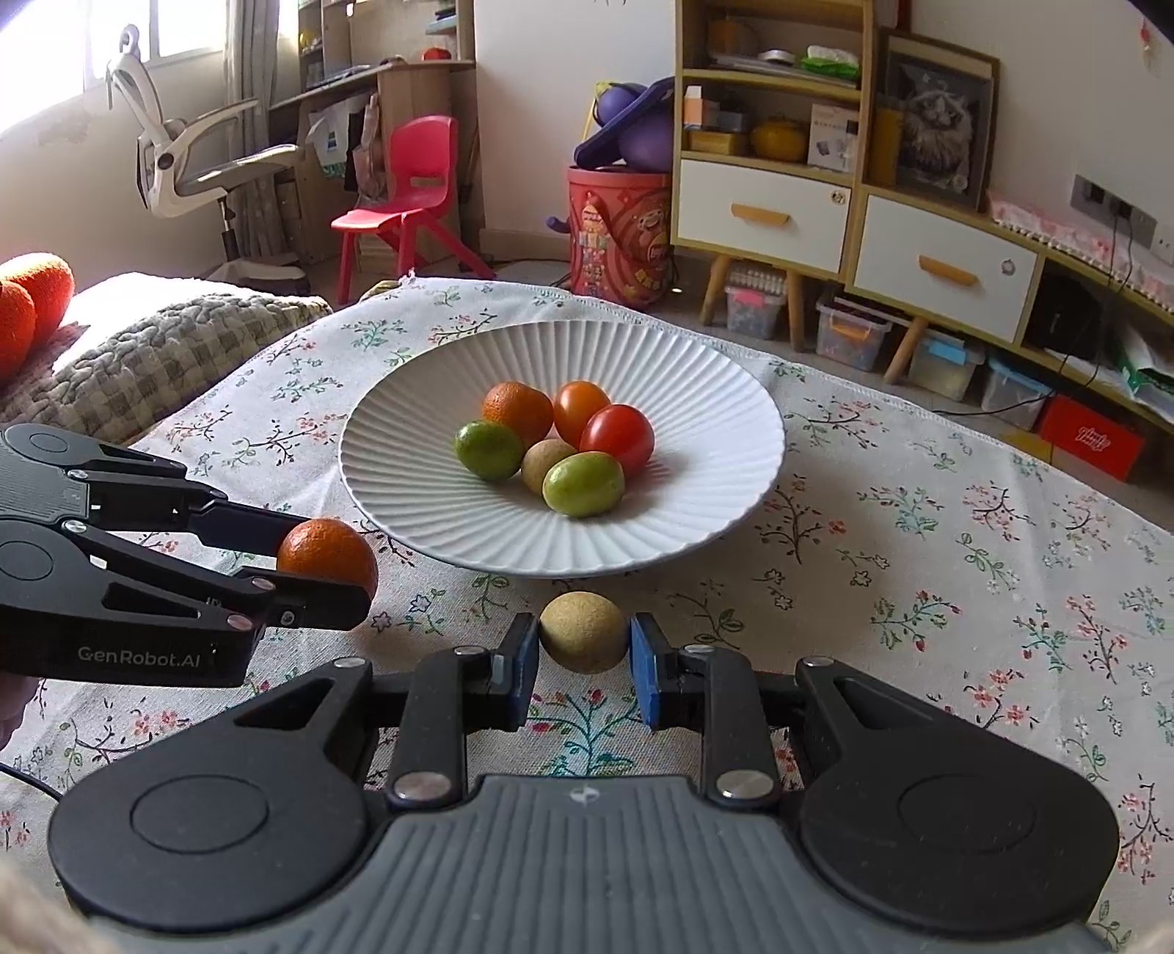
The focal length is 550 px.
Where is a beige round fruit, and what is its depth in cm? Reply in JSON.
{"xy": [580, 627], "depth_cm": 13.3}
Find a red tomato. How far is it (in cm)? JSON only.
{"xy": [621, 432], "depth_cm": 24.8}
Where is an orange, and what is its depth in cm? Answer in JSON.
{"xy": [323, 548], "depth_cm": 17.8}
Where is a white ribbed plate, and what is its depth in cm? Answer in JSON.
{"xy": [715, 461], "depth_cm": 24.5}
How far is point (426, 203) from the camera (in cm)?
124.9
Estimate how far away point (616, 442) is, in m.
0.25
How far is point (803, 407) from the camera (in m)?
0.33
